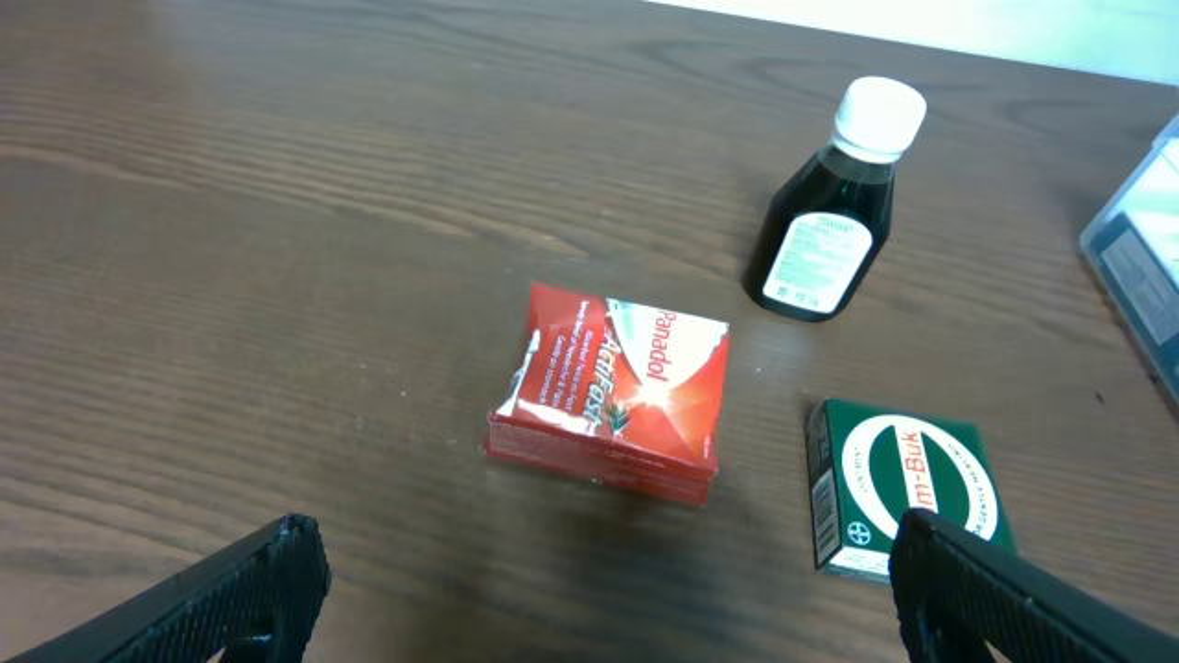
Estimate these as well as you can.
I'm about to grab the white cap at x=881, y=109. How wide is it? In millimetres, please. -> 30 millimetres or so.
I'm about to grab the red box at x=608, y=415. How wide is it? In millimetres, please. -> 75 millimetres or so.
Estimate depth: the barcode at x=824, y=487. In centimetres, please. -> 22.4 centimetres or so.
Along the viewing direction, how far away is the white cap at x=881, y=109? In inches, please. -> Maybe 8.9 inches.
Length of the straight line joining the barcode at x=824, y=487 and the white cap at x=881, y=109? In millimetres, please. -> I'd say 145 millimetres.
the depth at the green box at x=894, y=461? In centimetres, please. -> It's 22.1 centimetres away.
